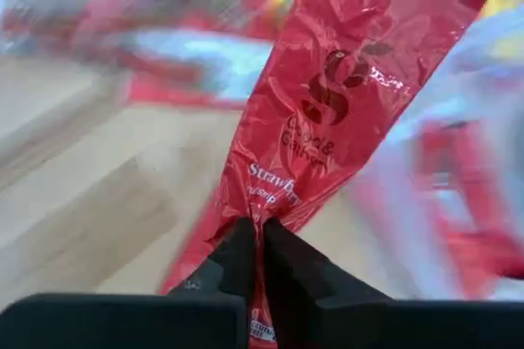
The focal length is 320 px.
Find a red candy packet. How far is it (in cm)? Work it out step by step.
Pixel: (358, 52)
Endpoints: (248, 102), (358, 169)
Size in the image = sqrt((358 - 248)^2 + (169 - 102)^2) = 129 px
True size ≈ 4.5 cm
Distance = focal length * true size / size in the image = 320 * 4.5 / 129 = 11.2 cm
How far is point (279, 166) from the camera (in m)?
0.11
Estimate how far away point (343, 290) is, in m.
0.06
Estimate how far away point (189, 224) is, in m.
0.18
